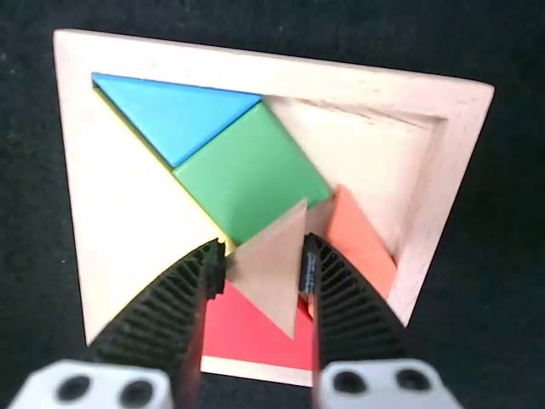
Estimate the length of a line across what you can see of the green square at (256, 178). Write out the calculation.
Actual span ≈ 3.6 cm
Opposite edges: (209, 215), (297, 146)
Span in the image = √((297 − 209)² + (215 − 146)²) = 112 px
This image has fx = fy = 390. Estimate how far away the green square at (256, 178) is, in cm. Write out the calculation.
Distance from the camera = focal length × actual span / span in the image = 390 × 3.6 / 112 = 12.5 cm
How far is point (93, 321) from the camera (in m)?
0.154
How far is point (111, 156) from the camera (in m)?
0.126
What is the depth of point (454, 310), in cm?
14.8
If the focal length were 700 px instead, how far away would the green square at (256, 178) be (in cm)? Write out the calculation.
Distance from the camera = focal length × actual span / span in the image = 700 × 3.6 / 112 = 22.5 cm
